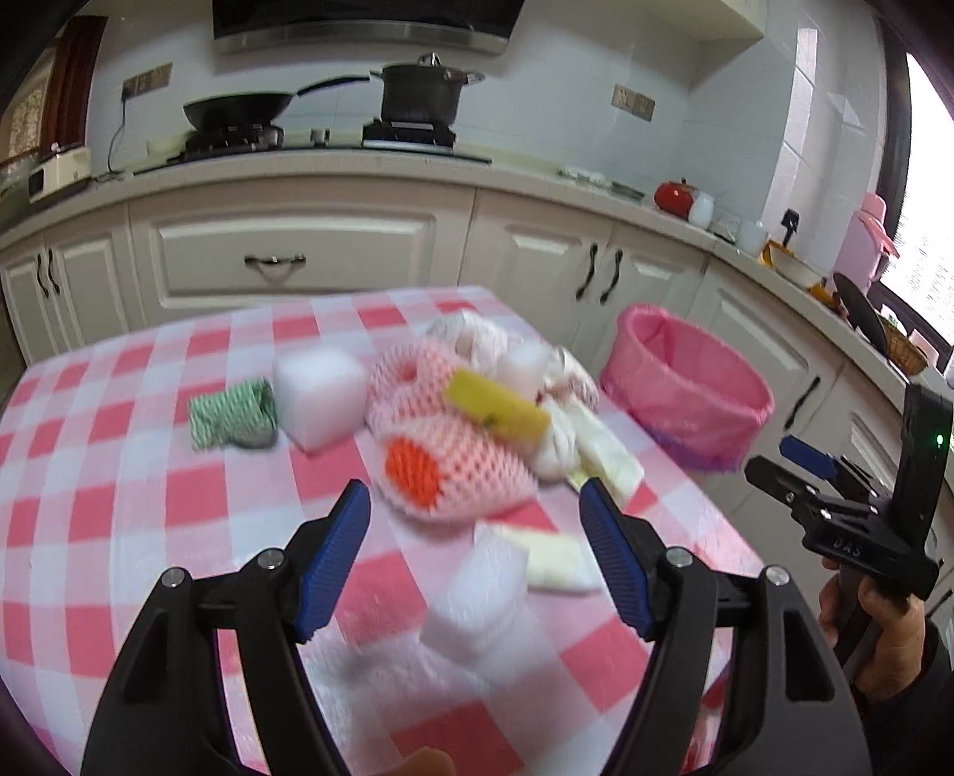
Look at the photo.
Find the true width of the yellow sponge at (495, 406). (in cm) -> 2.9
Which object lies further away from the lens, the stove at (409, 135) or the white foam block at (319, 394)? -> stove
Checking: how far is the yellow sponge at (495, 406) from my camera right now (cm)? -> 22.2
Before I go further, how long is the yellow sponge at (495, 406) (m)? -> 0.075
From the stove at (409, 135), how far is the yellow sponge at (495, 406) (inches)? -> 29.8
